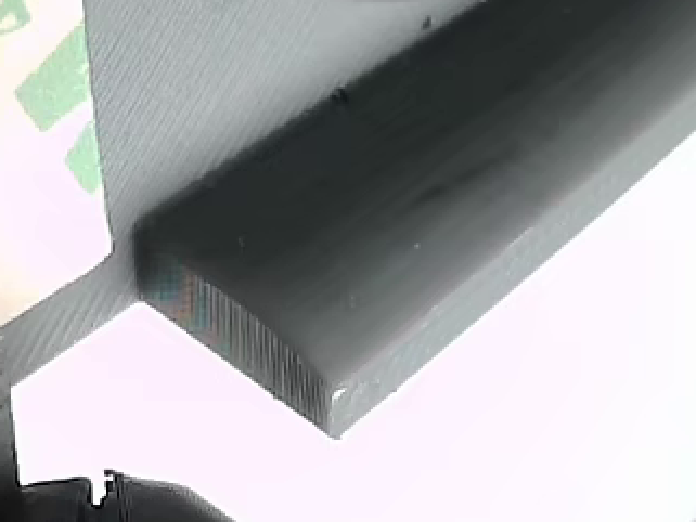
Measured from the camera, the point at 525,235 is 4.9in away.
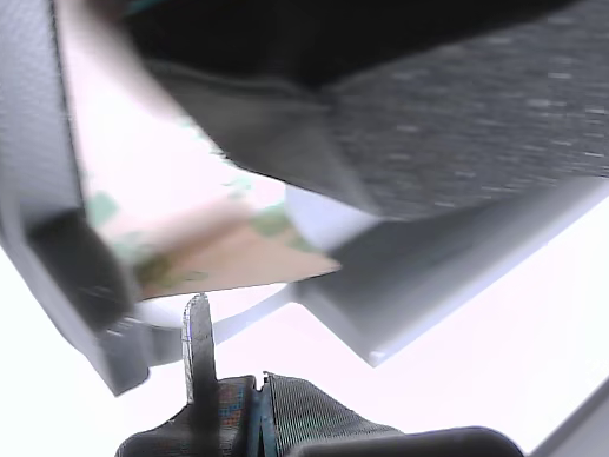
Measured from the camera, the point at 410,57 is 2.5in away.
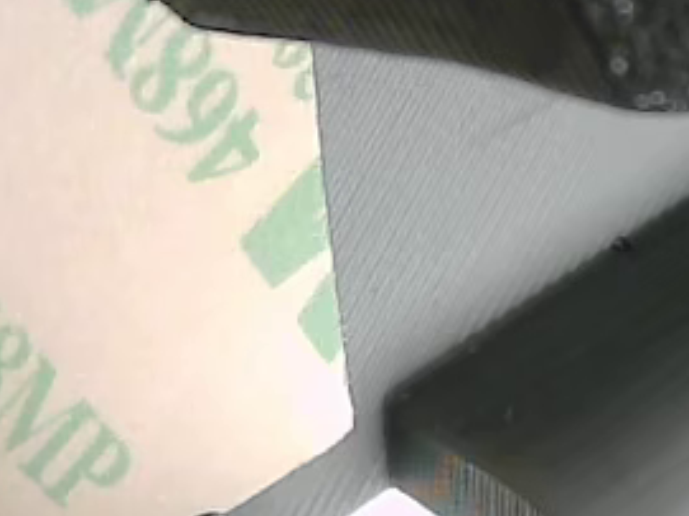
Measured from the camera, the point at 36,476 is 3.8in away.
